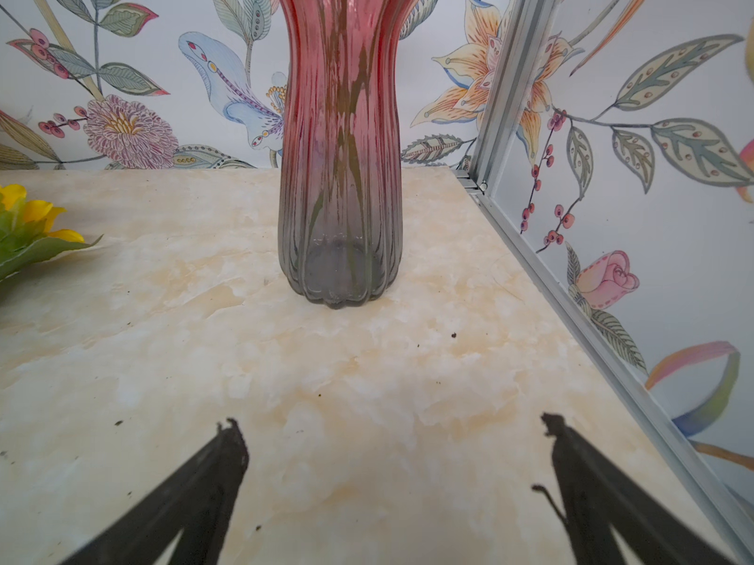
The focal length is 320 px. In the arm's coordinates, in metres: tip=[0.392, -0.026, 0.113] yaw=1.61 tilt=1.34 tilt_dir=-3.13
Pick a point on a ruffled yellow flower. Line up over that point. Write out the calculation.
Ruffled yellow flower: at (34, 214)
Going straight down, the gripper lands at: (376, 542)
Offset right in the picture ≈ -0.278 m
Offset up in the picture ≈ 0.170 m
Picture right, in the arm's axes = (cos(yaw), sin(yaw)) = (cos(1.61), sin(1.61)) = (-0.039, 0.999)
Picture up, in the arm's axes = (-sin(yaw), cos(yaw)) = (-0.999, -0.039)
Move = offset right * picture right + offset up * picture up = -0.278 * (-0.039, 0.999) + 0.170 * (-0.999, -0.039) = (-0.159, -0.284) m
Goal = tip + move = (0.392, -0.026) + (-0.159, -0.284) = (0.233, -0.310) m
Length of the move = sqrt((-0.159)^2 + (-0.284)^2) = 0.325 m
Lined up before the move (within 0.02 m)? 0.325 >= 0.02, so no
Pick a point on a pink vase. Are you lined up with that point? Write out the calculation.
Pink vase: at (339, 222)
Going straight down, the gripper lands at: (376, 542)
Offset right in the picture ≈ -0.039 m
Offset up in the picture ≈ 0.147 m
Picture right, in the arm's axes = (cos(yaw), sin(yaw)) = (cos(1.61), sin(1.61)) = (-0.039, 0.999)
Picture up, in the arm's axes = (-sin(yaw), cos(yaw)) = (-0.999, -0.039)
Move = offset right * picture right + offset up * picture up = -0.039 * (-0.039, 0.999) + 0.147 * (-0.999, -0.039) = (-0.145, -0.045) m
Goal = tip + move = (0.392, -0.026) + (-0.145, -0.045) = (0.247, -0.071) m
Length of the move = sqrt((-0.145)^2 + (-0.045)^2) = 0.152 m
Lined up (within 0.02 m)? 0.152 >= 0.02, so no
